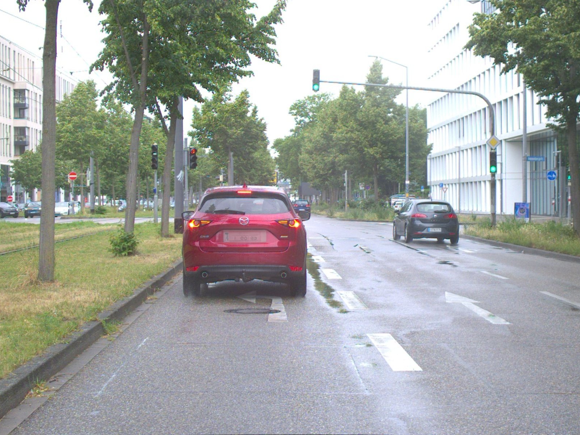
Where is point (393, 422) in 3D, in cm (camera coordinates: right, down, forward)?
(69, 136, 829)

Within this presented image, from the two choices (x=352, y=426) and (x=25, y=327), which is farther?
(x=25, y=327)

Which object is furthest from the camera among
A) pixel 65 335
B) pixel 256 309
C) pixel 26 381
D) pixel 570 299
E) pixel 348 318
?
pixel 570 299

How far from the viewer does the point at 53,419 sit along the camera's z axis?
27.5 feet

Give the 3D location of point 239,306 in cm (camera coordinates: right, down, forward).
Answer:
(-69, 119, 1684)

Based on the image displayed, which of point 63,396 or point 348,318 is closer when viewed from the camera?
point 63,396

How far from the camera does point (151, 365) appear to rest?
11037 millimetres

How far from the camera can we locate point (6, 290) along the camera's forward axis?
694 inches

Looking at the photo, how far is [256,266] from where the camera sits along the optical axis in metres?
17.3

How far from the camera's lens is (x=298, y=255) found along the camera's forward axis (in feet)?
57.1

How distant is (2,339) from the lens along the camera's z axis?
1152cm

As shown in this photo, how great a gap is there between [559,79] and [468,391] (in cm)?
3023

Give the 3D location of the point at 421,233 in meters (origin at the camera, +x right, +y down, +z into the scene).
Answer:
(4.26, 0.51, 40.23)

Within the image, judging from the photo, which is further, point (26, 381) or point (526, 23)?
point (526, 23)

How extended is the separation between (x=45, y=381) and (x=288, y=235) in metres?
8.18

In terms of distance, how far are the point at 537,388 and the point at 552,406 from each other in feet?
3.13

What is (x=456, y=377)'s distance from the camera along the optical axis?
10328mm

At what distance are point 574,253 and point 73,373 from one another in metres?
22.9

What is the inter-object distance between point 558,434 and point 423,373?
274 centimetres

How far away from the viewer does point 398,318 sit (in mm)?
15418

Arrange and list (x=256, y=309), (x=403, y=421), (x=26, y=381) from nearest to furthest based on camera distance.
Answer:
(x=403, y=421)
(x=26, y=381)
(x=256, y=309)

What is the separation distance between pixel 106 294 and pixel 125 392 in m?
6.70

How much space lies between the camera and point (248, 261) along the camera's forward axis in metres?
17.3
